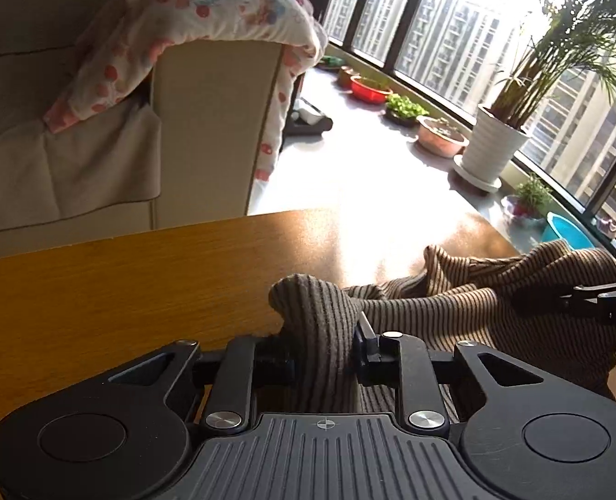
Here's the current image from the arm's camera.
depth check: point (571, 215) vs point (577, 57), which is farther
point (571, 215)
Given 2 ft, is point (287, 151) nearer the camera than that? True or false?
false
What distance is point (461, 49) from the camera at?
6.6 ft
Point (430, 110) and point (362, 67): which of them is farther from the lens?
point (362, 67)
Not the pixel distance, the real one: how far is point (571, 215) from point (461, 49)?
4.6 ft
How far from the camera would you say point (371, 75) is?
8.7 ft
